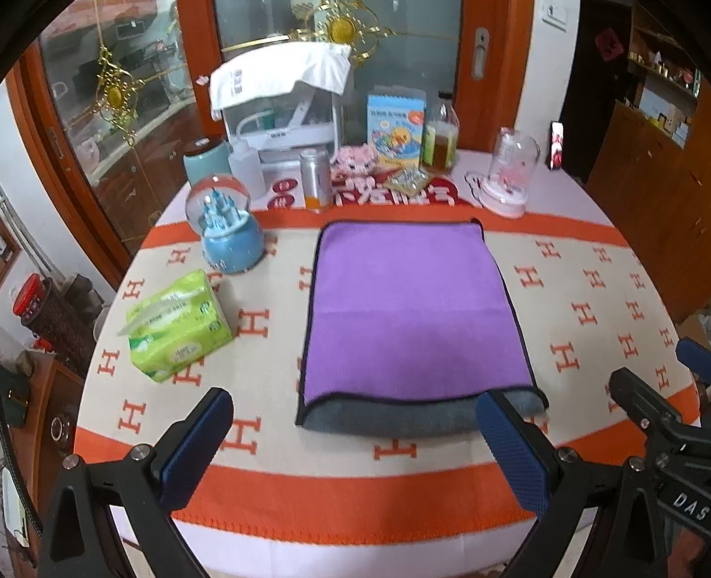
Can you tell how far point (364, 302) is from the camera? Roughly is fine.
Point (364, 302) is at a depth of 39cm.

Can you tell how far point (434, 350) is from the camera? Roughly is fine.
Point (434, 350) is at a depth of 34cm.

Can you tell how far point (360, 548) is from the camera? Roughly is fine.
Point (360, 548) is at a depth of 20cm.

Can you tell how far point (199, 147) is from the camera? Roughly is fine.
Point (199, 147) is at a depth of 48cm.

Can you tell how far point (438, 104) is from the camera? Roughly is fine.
Point (438, 104) is at a depth of 51cm.

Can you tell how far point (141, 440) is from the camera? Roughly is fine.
Point (141, 440) is at a depth of 26cm.

